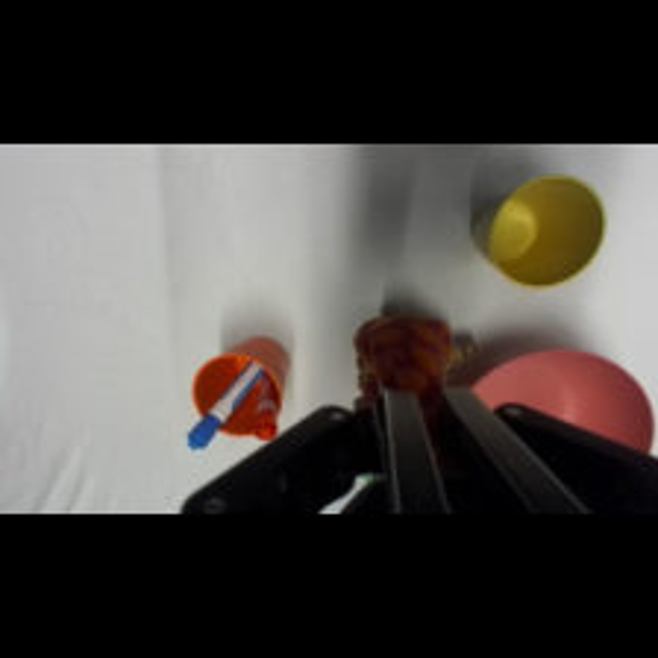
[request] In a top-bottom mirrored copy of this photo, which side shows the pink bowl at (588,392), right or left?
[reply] right
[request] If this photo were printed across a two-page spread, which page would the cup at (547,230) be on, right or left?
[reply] right
